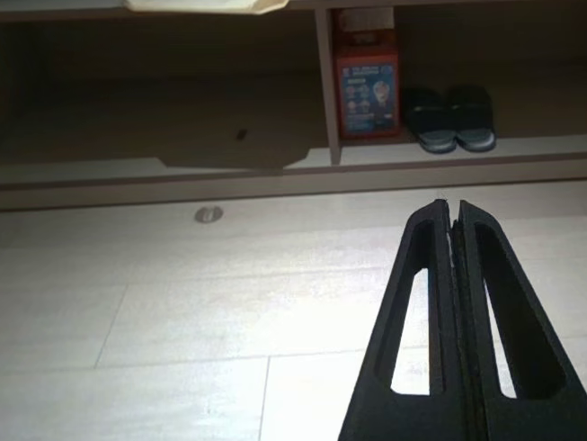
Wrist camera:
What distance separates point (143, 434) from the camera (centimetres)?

91.4

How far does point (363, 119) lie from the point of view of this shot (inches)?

51.8

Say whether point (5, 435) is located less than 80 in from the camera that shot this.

yes

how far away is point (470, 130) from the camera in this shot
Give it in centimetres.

126.2

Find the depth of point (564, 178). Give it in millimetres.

1242

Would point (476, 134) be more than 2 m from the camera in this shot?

no

